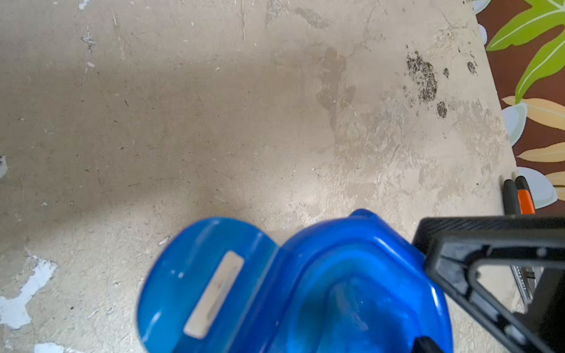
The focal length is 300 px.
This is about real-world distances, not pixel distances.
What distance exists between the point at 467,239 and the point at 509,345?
34mm

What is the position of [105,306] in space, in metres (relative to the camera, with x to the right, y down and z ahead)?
(-0.103, 0.073, 0.187)

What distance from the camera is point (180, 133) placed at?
0.714 ft

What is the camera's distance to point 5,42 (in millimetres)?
185

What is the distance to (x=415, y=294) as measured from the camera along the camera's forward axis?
9.9 cm

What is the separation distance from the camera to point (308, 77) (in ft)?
0.887

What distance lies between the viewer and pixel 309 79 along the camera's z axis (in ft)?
0.888

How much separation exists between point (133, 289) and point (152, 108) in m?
0.110

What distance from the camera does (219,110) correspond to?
23.2cm

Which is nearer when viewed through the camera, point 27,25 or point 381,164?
point 27,25

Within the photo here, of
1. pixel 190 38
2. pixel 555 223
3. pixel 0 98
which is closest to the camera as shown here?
pixel 555 223

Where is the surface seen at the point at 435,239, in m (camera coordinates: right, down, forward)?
(0.052, 0.020, 0.096)

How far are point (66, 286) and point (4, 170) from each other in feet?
0.222

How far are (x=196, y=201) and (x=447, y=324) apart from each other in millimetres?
168

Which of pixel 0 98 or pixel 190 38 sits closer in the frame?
pixel 0 98

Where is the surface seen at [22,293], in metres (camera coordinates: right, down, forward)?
(-0.138, 0.059, 0.173)

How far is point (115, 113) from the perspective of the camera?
0.666ft

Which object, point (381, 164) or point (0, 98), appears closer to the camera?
point (0, 98)

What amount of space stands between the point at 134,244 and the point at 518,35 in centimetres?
56.1

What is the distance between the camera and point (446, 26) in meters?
0.374

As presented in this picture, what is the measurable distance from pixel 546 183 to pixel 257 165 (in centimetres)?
48.6

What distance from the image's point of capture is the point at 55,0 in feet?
0.649

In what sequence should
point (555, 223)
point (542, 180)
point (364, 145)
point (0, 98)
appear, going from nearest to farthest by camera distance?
point (555, 223), point (0, 98), point (364, 145), point (542, 180)
